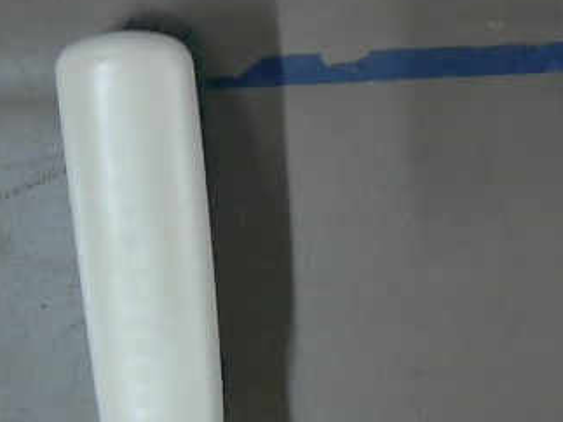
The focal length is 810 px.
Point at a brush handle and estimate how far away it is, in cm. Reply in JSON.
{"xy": [133, 220], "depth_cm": 23.9}
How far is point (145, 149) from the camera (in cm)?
23.7
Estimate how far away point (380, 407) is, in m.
0.299
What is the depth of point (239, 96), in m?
0.273
